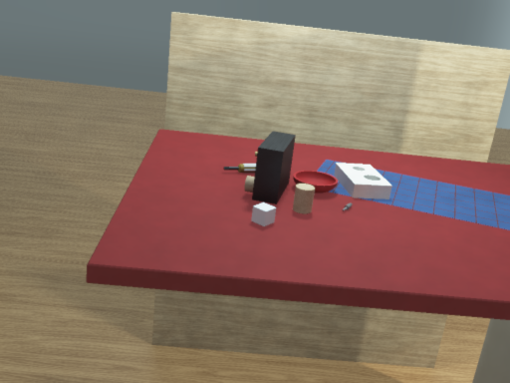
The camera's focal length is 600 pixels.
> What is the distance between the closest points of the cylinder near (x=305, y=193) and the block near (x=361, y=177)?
12 cm
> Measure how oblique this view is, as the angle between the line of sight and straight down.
70 deg
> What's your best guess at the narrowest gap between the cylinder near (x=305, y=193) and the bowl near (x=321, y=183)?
6 cm
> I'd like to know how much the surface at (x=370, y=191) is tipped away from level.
90 deg
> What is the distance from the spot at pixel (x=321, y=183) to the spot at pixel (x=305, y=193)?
17 cm
